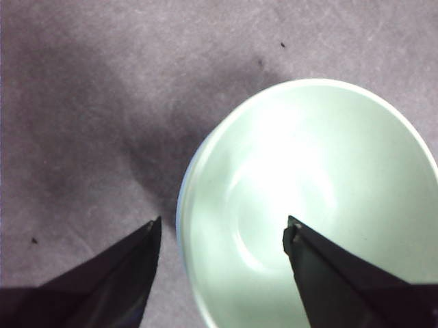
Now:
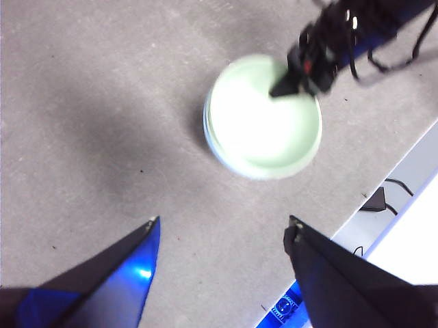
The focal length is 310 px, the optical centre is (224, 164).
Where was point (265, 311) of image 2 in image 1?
out of view
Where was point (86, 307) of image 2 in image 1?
on the gripper
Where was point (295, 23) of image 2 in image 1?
out of view
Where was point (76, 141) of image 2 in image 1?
out of view
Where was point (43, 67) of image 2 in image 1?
out of view
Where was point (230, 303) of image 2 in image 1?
out of view
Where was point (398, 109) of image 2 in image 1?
out of view
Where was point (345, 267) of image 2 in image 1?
on the gripper
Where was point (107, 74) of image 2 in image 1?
out of view
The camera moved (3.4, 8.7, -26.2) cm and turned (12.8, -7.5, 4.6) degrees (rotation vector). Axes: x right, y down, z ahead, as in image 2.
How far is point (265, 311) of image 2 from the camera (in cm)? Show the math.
Same point in image 1: out of view, so can't triangulate
Estimated depth ~ 40.5 cm
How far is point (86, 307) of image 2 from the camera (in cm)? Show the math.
Same point in image 1: it moves with the camera, so can't triangulate
Estimated depth ~ 7.5 cm
